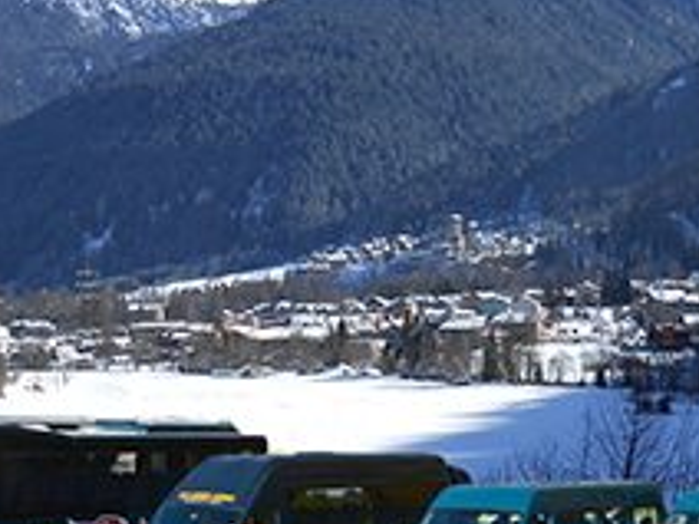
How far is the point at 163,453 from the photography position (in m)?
26.9

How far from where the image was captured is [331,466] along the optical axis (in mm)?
23957

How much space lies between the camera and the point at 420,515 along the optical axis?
25.6 metres

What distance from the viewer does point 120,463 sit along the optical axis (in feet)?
85.4

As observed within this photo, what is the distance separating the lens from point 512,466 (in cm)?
7477

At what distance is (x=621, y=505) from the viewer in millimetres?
24206

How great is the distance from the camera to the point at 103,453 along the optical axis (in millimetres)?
25797

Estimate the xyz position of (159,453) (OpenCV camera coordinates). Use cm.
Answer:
(-336, 340, 2687)

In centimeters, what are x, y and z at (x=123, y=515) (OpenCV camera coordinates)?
(-384, 432, 2576)

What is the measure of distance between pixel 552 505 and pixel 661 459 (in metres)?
43.6

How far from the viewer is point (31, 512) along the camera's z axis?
951 inches

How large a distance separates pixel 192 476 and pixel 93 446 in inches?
93.8

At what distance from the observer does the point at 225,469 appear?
23.7 m

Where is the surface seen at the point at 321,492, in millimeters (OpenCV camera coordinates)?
(-437, 3650, 23838)
